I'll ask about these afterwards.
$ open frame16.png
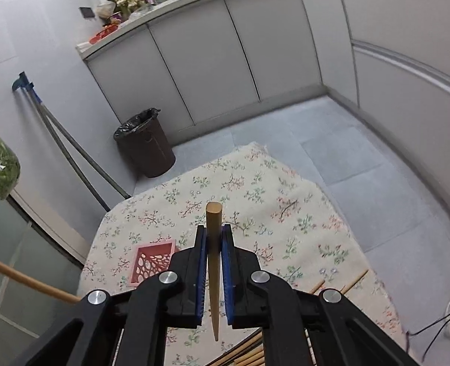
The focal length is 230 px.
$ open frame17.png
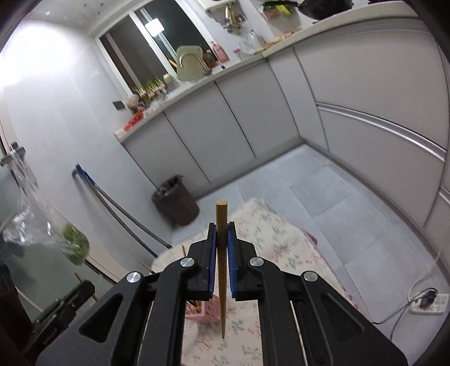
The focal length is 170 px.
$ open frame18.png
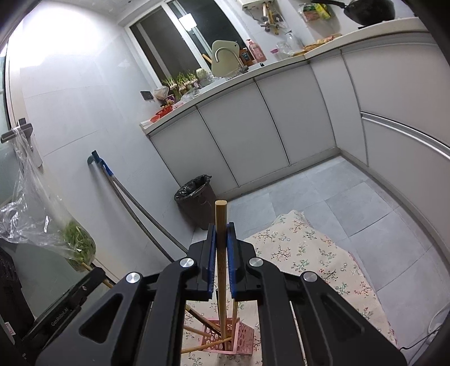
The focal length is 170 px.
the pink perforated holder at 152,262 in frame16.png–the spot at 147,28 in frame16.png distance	1100 millimeters.
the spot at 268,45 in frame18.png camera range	1164 millimeters.
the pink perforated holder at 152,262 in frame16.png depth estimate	364 millimeters.
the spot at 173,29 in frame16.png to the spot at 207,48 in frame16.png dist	206 millimeters.
